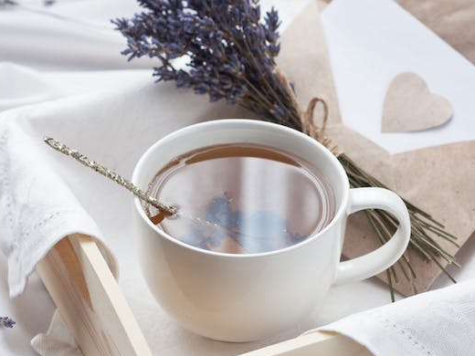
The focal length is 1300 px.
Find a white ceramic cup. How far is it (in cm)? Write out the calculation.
Pixel: (256, 276)
Endpoints: (141, 262), (409, 221)
Size in pixels = √((409 − 141)² + (262 − 221)²) = 271 px
Real size ≈ 11.5 cm
Distance from the camera = focal length × real size / size in pixels = 1300 × 11.5 / 271 = 55.2 cm
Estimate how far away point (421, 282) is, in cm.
61.0
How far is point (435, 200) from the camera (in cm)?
62.7
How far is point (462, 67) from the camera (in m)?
0.669
